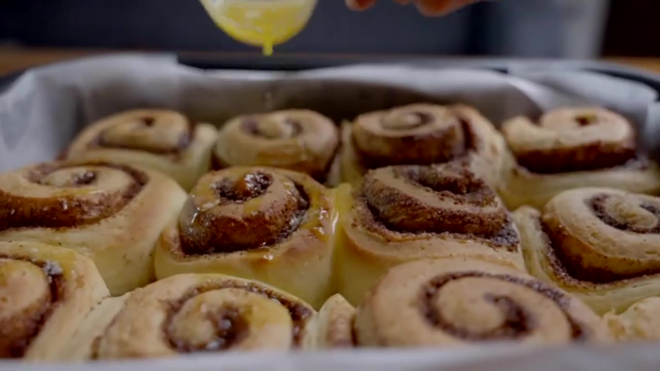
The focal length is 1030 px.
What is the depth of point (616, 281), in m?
0.37
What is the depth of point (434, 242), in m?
0.38
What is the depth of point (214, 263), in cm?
37.3
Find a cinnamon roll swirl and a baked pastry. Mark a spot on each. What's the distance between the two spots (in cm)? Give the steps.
Cinnamon roll swirl: at (198, 319), depth ≈ 32.6 cm
Baked pastry: at (470, 307), depth ≈ 31.7 cm
Gap in the image plane ≈ 8.5 cm
Depth gap = 32.6 − 31.7 = 0.9 cm
Distance = √(gap in the image plane² + depth gap²) = √(8.5² + 0.9²) = 8.5 cm
